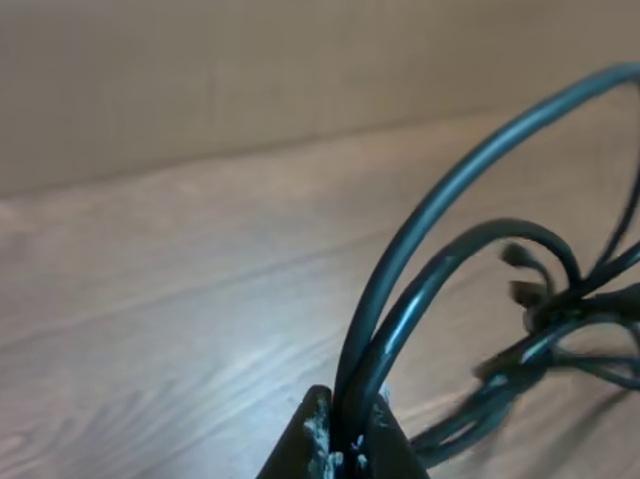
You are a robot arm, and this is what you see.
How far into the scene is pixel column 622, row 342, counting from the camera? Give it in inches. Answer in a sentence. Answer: The camera sees pixel column 622, row 342 at a depth of 26.0 inches.
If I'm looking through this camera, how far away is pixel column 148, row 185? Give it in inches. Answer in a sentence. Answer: The z-distance from the camera to pixel column 148, row 185 is 24.3 inches.
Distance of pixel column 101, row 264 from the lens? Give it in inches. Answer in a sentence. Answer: The distance between the lens and pixel column 101, row 264 is 22.1 inches.
